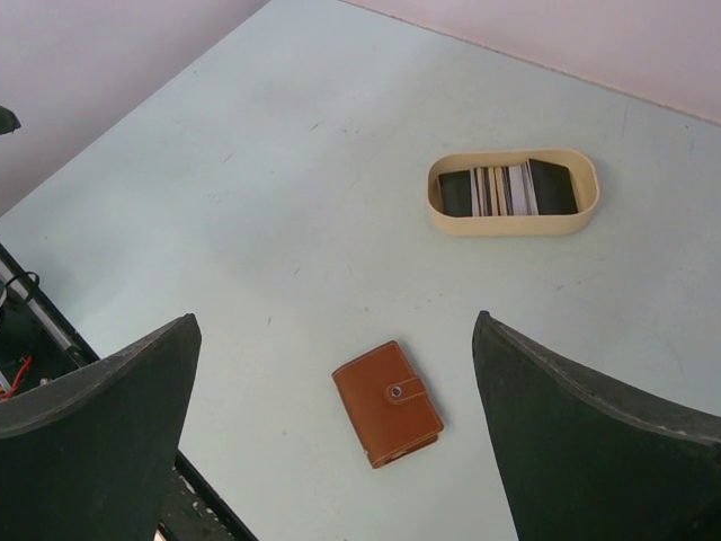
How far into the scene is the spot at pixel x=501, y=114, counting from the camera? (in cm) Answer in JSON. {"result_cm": 67.9}
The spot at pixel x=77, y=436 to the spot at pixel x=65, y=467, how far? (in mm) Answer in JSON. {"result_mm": 5}
